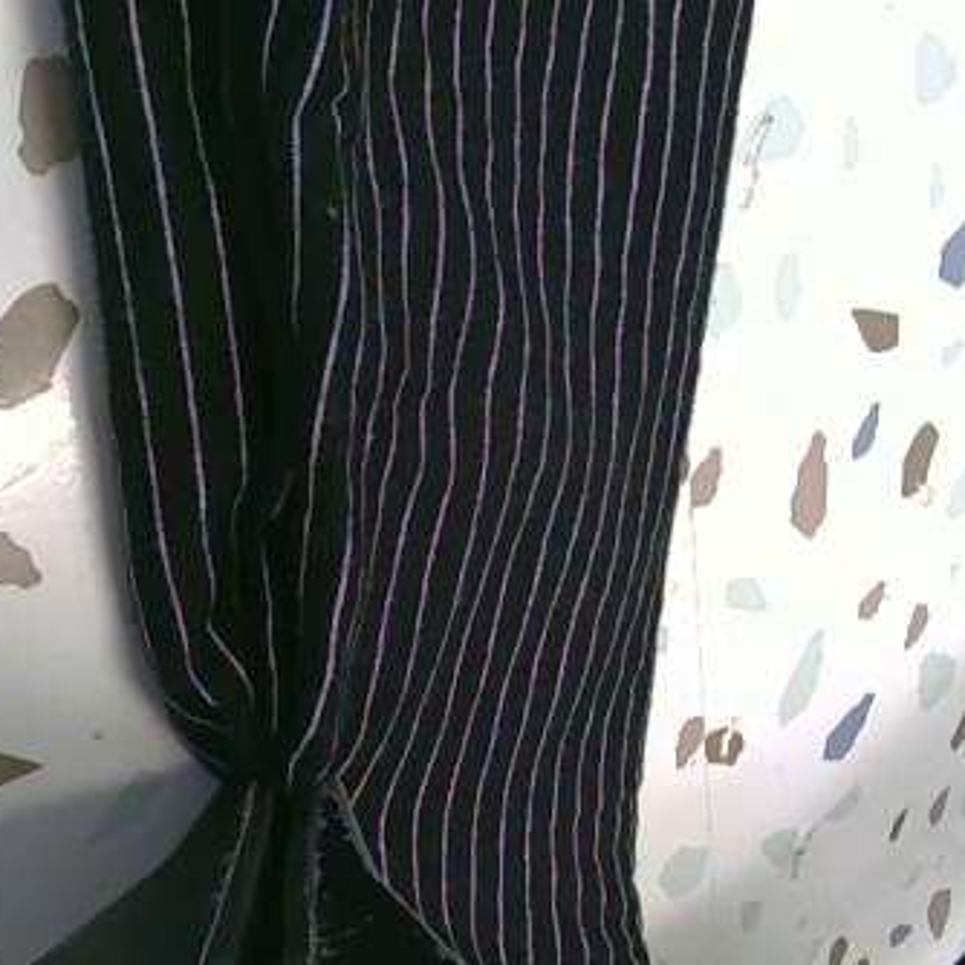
Query: how far is the striped fabric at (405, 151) off the gripper centerline, left or right? Tell me briefly.
Result: Looks like 1.6 centimeters to the right.
Query: How much farther forward along the tool axis is the striped fabric than the fingertips? Tell me briefly.
Result: 5.0 centimeters along the approach axis.
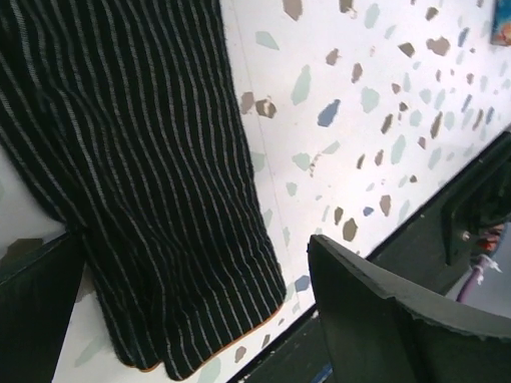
Query: how far is the striped fabric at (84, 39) off the gripper centerline, left or right? Tell me briefly.
Result: Looks like 3.4 centimeters to the left.
Query: How much farther forward along the tool axis is the striped fabric than the fingertips? Tell me briefly.
Result: 3.6 centimeters along the approach axis.
